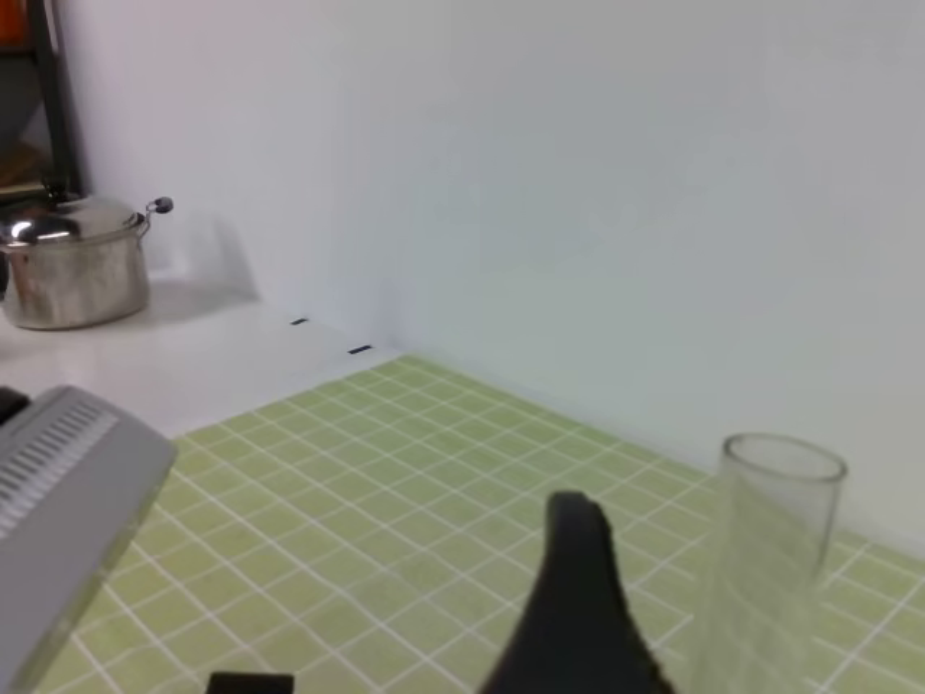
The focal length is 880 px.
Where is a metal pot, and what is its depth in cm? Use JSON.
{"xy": [78, 273], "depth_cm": 119.1}
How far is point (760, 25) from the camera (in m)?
0.65
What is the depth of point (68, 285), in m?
1.19
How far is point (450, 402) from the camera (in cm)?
94.6
